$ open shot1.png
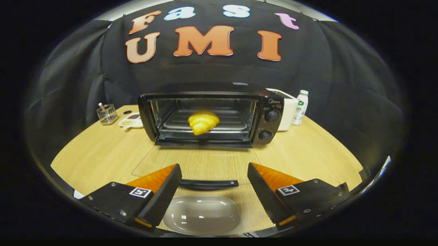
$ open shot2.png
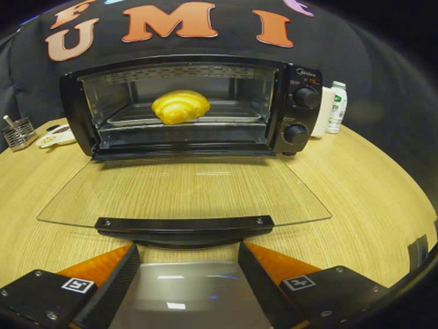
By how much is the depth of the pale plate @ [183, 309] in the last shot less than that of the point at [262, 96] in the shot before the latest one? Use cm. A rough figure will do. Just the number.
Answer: 19
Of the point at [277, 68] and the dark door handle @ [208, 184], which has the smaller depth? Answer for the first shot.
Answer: dark door handle @ [208, 184]
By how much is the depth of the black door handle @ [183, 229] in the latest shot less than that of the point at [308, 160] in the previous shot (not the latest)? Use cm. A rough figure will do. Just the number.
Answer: 18
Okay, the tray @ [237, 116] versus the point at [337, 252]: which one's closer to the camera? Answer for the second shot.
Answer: point at [337, 252]
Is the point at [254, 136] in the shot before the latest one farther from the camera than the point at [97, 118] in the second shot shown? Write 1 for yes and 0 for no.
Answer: 1
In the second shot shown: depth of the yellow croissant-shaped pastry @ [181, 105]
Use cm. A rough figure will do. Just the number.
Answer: 23
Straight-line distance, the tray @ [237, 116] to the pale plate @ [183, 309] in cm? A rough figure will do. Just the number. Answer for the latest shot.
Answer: 30
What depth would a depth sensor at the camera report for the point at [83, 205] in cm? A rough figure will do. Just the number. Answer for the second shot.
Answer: 20
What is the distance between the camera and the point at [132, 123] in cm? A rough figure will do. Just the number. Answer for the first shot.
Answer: 51
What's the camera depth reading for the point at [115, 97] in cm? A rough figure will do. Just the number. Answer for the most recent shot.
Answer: 32
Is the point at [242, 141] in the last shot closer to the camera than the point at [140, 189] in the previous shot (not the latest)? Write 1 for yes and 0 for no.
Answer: 0
